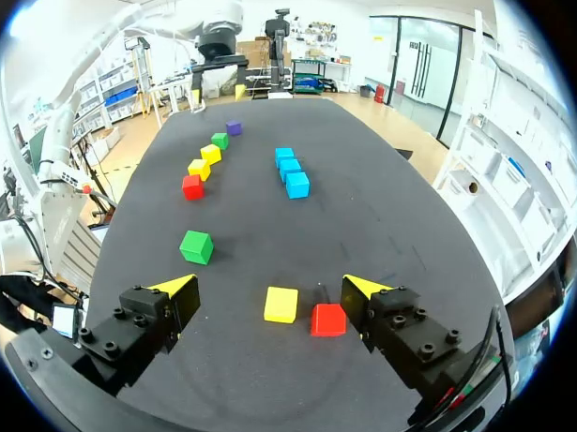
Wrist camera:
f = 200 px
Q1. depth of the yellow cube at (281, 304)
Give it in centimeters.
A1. 17.8 centimeters

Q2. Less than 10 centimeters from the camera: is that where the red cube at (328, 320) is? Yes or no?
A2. No

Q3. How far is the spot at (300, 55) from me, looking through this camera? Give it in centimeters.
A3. 316.4 centimeters

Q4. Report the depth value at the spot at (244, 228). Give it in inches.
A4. 10.8 inches

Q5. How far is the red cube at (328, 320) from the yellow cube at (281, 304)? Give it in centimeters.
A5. 4.8 centimeters

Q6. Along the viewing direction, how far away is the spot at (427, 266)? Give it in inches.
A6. 9.4 inches

